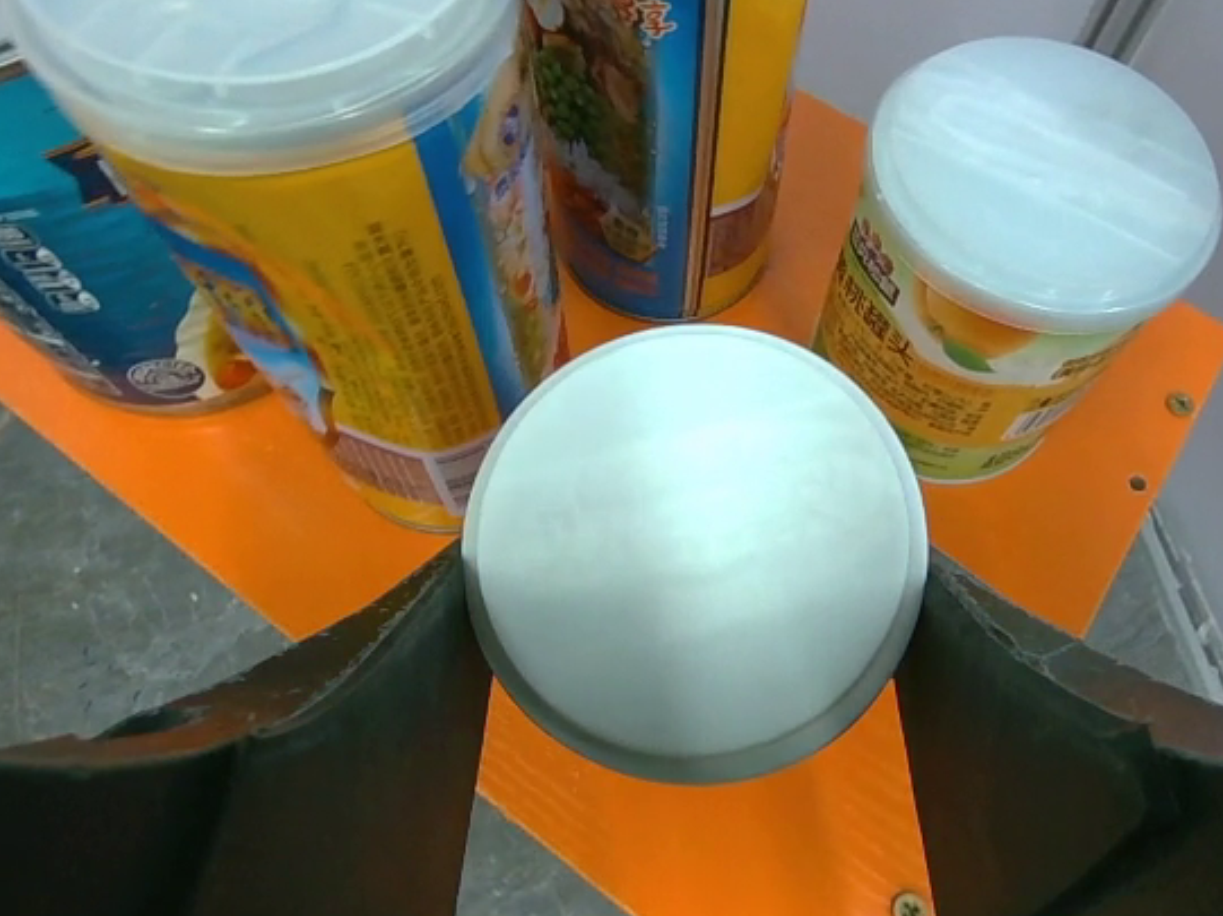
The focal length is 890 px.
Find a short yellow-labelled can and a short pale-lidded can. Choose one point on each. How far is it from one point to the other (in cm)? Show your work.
Short yellow-labelled can: pixel (1011, 261), depth ≈ 17.2 cm
Short pale-lidded can: pixel (695, 516), depth ≈ 12.3 cm
Offset across the image ≈ 7.7 cm
Depth offset = 17.2 - 12.3 = 4.9 cm
Distance = √(offset across the image² + depth offset²) = √(7.7² + 4.9²) = 9.1 cm
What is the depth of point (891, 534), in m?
0.123
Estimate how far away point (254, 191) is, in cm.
11.4
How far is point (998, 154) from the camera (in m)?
0.181
